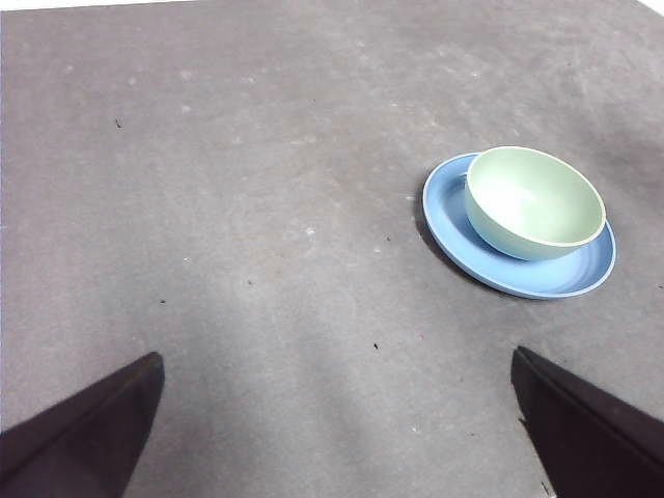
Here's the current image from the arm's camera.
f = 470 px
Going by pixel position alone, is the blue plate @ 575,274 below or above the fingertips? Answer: Above.
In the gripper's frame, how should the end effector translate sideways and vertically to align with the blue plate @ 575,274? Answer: Right: 232 mm and down: 116 mm.
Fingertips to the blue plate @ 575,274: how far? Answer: Around 416 mm.
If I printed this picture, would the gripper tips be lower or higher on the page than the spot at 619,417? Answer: Higher.
